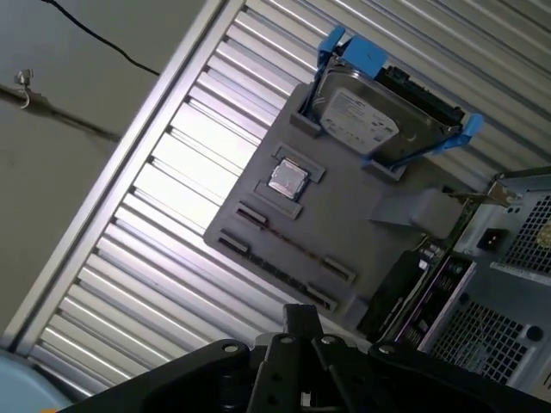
the ram near (294,246) range from camera = 36.9 cm
the spot at pixel (294,376) vs the spot at pixel (83,41) nearer camera = the spot at pixel (294,376)
the spot at pixel (226,261) ↔ the ram near (294,246) distance = 7.7 cm
the spot at pixel (80,306)–the spot at pixel (83,41) distance = 112.0 cm
measured depth of the spot at pixel (38,127) = 115.7 cm
the spot at pixel (80,306)/the spot at pixel (114,118) closer to camera = the spot at pixel (80,306)
the spot at pixel (226,261) distance from lens = 37.8 cm
the spot at pixel (39,81) observed depth = 115.5 cm
